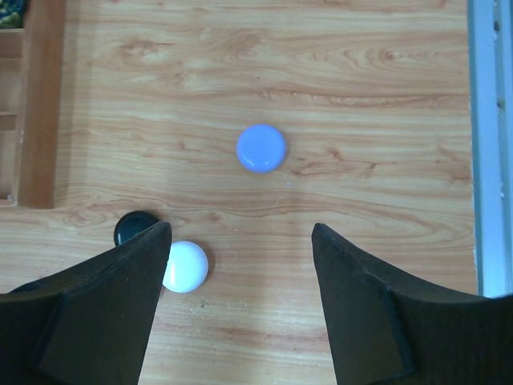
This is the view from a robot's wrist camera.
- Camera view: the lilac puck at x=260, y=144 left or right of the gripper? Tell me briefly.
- From the hand's current position, the lilac puck at x=260, y=144 is to the right.
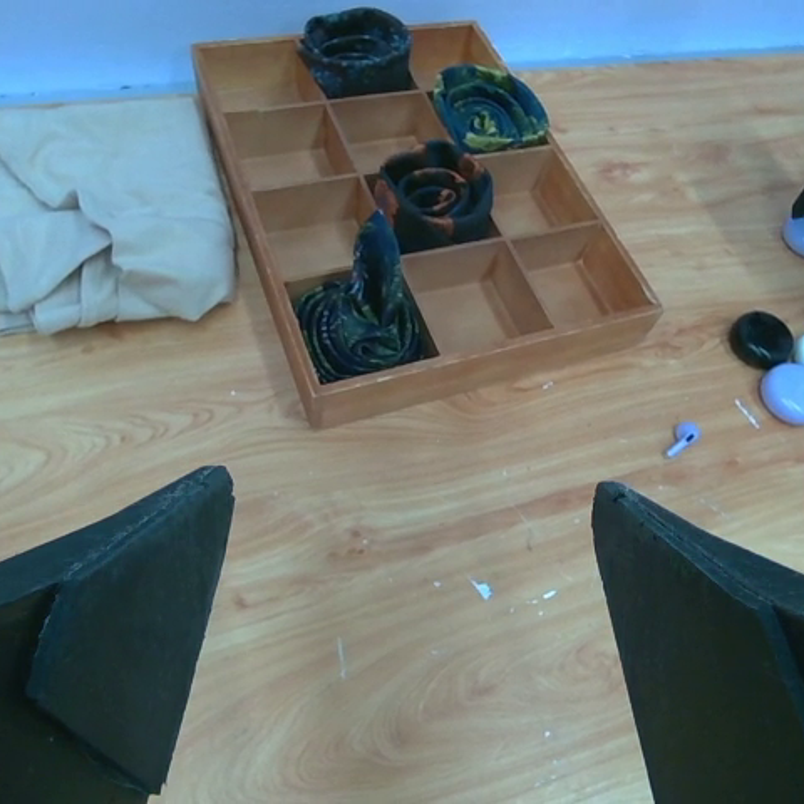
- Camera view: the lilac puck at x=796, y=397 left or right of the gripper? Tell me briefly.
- From the hand's current position, the lilac puck at x=796, y=397 is to the right.
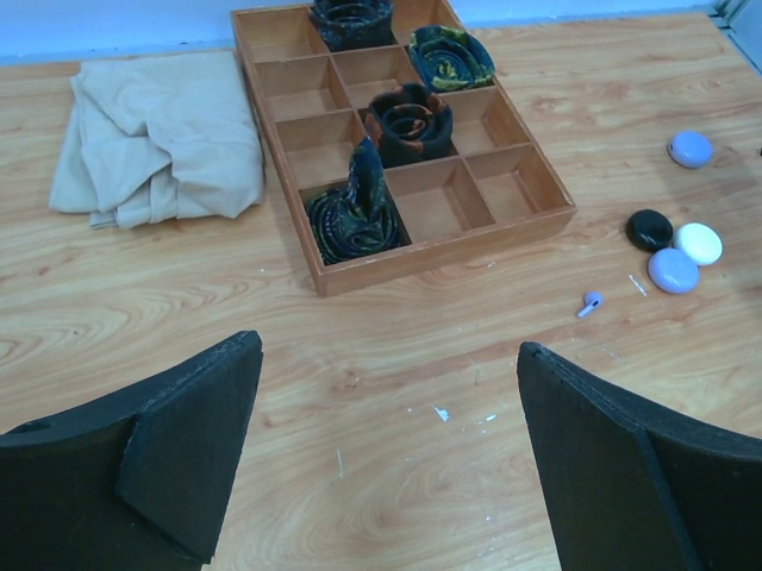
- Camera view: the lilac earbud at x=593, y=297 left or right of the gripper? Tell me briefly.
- From the hand's current position, the lilac earbud at x=593, y=297 is to the right.
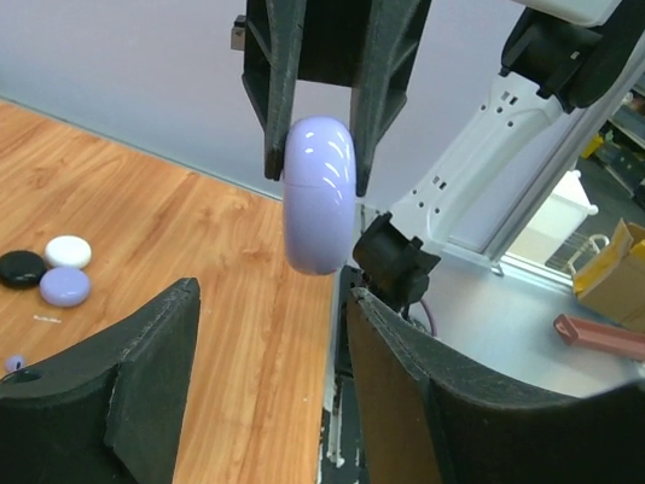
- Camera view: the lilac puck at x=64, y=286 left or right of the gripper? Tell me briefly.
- From the hand's current position, the lilac puck at x=64, y=286 is to the left.
